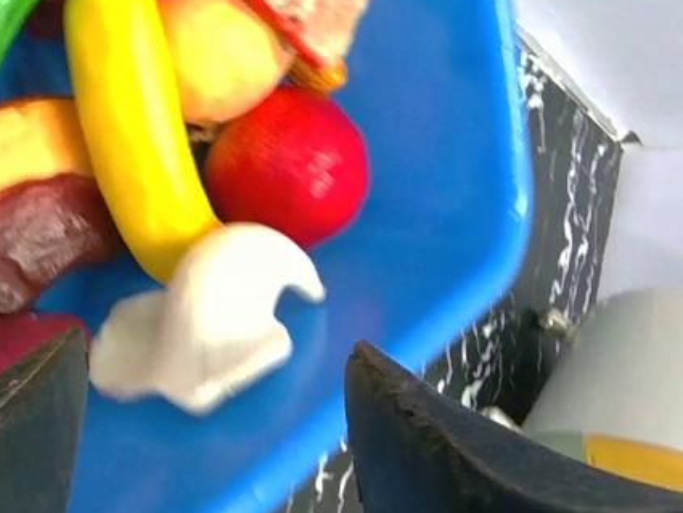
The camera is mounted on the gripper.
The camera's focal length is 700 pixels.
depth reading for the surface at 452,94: 0.319 metres.
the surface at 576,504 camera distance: 0.070 metres.
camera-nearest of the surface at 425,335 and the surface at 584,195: The surface at 425,335.
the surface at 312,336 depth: 0.264 metres.
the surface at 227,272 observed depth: 0.247 metres.
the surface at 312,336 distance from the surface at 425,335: 0.042 metres.
